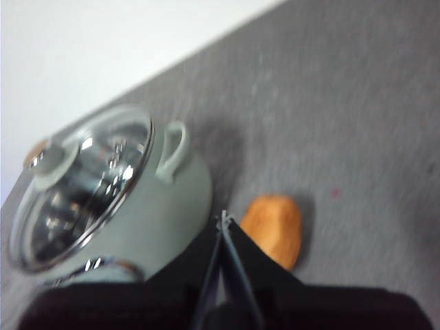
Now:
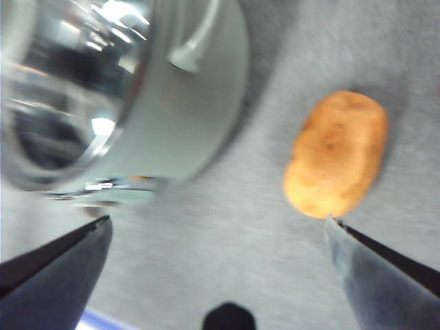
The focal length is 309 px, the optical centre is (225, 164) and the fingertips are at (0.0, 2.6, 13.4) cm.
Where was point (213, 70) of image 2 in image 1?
[184, 190]
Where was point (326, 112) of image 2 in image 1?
[255, 204]
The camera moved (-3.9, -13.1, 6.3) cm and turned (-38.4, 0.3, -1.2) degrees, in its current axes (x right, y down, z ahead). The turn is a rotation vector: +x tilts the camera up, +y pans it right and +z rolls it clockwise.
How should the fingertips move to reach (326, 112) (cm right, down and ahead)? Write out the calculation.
In image 1: (255, 204)
Lens distortion: small
Corrected for the turn = (255, 204) rotated by (38.4, -0.3, 1.2) degrees = (259, -21)
Parallax in y = -21 − 112 = -133 px
Pixels from centre = -21 − 164 = -185 px
Depth = (focal length × move down − pixels from centre × move ahead) / parallax = (309 × (-13.1) − (-185) × 6.3) / (-133) = (-4047.9 − (-1165.5)) / (-133) = -2882.4 / (-133) = 21.7 cm
Right of the camera = (x − centre x) × depth / focal length = (326 − 225) × 21.7 / 309 = 7.1 cm
Down from the camera = (y − centre y) × depth / focal length = (112 − 164) × 21.7 / 309 = -3.7 cm
From the fingertips = (right, down, depth) − fingertips = (7.1, -3.7, 21.7) − (0.0, 2.6, 13.4) = (7.1, -6.3, 8.3) cm
Is that point where the fingertips would close? no
